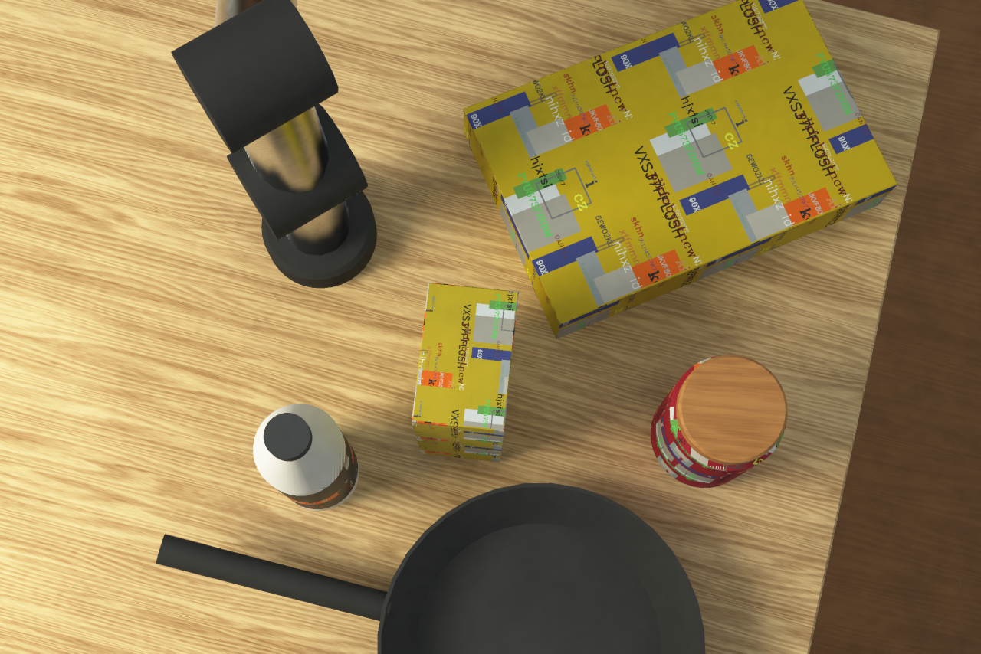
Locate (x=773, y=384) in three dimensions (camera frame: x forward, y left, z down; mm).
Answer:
(949, -197, 40)

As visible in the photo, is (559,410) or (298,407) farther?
(559,410)

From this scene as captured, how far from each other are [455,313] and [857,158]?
36.5cm

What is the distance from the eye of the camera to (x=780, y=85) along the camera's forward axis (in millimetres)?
1086

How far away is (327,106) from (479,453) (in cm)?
32.4

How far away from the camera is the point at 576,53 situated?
114.9cm

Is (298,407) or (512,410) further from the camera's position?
(512,410)

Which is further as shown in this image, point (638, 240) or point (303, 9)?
point (303, 9)

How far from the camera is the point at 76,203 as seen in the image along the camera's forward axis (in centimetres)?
111.6

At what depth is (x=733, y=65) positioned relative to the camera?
1.089 meters

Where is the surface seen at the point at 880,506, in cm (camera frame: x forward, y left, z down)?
(176.4, -50.4, 23.2)

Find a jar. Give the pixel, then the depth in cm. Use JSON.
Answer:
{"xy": [719, 421], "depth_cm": 94.3}

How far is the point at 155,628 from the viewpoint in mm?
1041

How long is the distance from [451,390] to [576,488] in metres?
0.161

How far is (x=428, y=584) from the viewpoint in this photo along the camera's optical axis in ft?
3.417

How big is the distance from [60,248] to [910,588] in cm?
115.8

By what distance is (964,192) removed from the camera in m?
1.860

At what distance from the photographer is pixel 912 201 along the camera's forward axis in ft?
6.090
